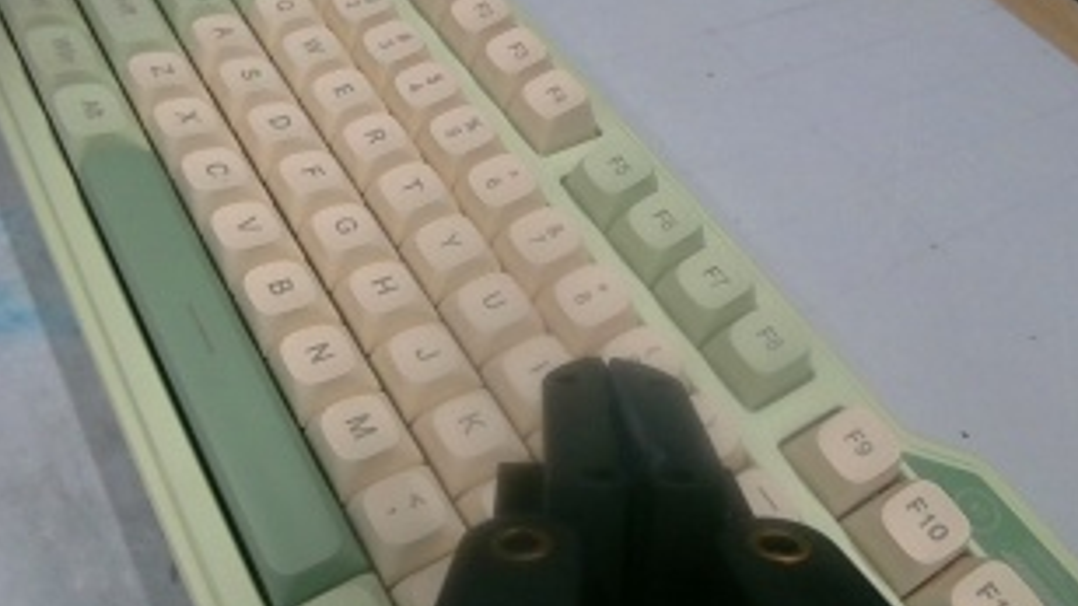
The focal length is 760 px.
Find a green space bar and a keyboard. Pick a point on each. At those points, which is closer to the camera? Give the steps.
Green space bar: pixel (285, 516), depth ≈ 13.6 cm
Keyboard: pixel (369, 218), depth ≈ 17.2 cm
Compare the depths: 13.6 < 17.2
Closer to the camera: green space bar
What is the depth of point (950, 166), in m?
0.27
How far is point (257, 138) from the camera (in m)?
0.18
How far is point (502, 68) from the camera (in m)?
0.20
